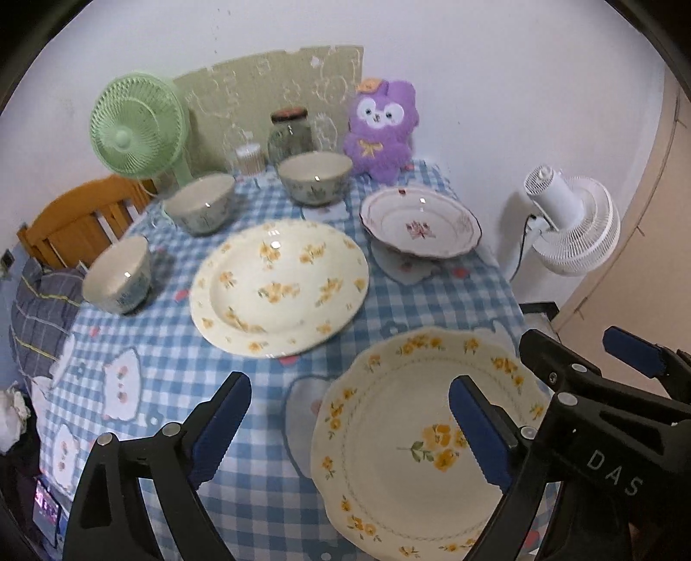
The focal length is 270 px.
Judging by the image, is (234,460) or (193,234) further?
(193,234)

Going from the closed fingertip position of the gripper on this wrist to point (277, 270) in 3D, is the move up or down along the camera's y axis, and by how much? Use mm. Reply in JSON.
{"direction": "up", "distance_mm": 73}

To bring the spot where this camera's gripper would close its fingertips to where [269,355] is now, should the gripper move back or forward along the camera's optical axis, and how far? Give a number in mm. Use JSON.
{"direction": "forward", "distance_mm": 92}

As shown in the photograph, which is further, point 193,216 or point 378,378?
point 193,216

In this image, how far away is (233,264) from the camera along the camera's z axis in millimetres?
313

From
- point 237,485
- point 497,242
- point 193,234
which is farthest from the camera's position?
point 497,242

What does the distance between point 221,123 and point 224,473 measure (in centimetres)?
63.9

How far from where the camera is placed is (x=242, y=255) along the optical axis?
32.2 centimetres

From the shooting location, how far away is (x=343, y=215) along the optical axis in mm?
405

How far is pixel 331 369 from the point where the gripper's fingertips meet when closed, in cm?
12.4

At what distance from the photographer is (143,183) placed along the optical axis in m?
0.486

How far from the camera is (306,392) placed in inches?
9.29

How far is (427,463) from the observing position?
186 mm

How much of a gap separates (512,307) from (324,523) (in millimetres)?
317

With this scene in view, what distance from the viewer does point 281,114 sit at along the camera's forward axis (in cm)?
39.9

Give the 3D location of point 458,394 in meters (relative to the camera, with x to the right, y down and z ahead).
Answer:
(0.046, 0.039, 0.100)

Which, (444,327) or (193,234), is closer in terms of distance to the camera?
(444,327)

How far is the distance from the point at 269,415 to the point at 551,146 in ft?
2.847

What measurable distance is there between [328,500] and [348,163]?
1.440 ft

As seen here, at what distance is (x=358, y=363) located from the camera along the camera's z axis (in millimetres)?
216

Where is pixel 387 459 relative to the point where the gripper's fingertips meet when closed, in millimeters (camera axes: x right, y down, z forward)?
(32, 95, 58)

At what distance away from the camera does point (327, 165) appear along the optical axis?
16.63 inches

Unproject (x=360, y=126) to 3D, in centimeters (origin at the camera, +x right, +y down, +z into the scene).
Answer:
(2.2, -32.7, 41.9)

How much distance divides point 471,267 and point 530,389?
0.625ft

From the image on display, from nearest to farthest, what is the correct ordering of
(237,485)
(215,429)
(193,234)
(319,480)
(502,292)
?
1. (215,429)
2. (319,480)
3. (237,485)
4. (502,292)
5. (193,234)

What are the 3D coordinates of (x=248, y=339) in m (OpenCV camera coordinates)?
(-0.092, 0.035, 0.232)

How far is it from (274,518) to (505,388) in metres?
0.239
